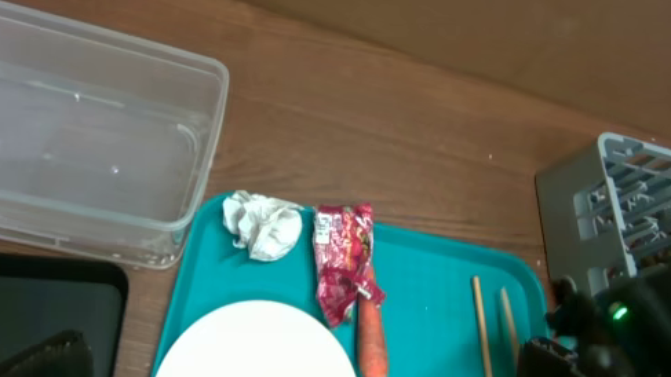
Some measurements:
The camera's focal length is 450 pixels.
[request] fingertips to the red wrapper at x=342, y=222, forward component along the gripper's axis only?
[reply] About 13.6 in.
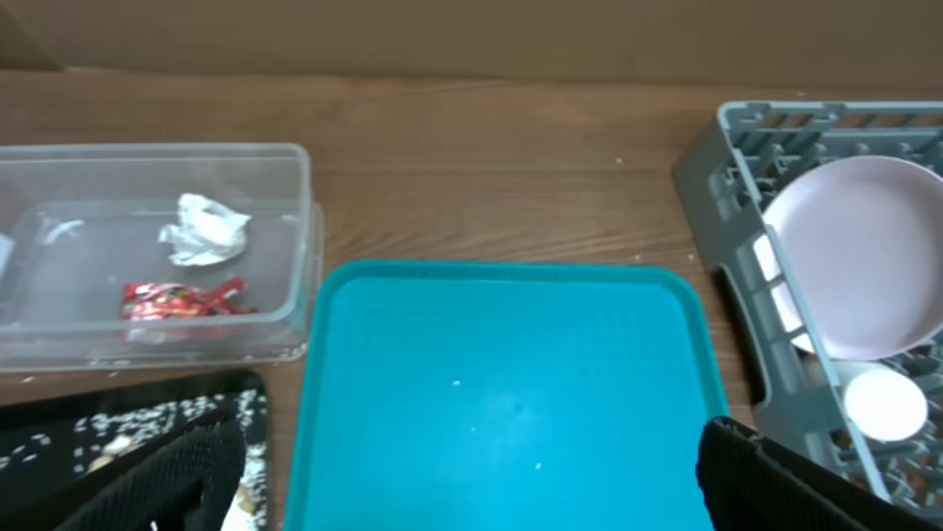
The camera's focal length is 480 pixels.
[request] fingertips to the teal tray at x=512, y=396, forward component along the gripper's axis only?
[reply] About 11.7 in.
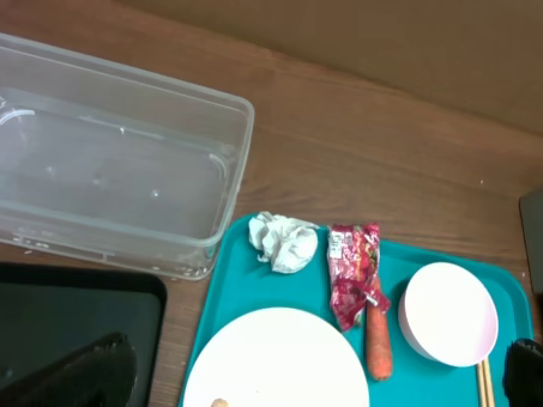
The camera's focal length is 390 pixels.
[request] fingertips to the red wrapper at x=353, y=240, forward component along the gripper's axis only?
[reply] About 13.6 in.
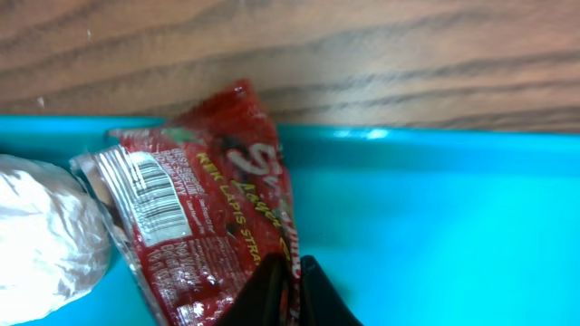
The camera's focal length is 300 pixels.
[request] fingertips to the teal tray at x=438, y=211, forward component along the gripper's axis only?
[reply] About 1.0 in.
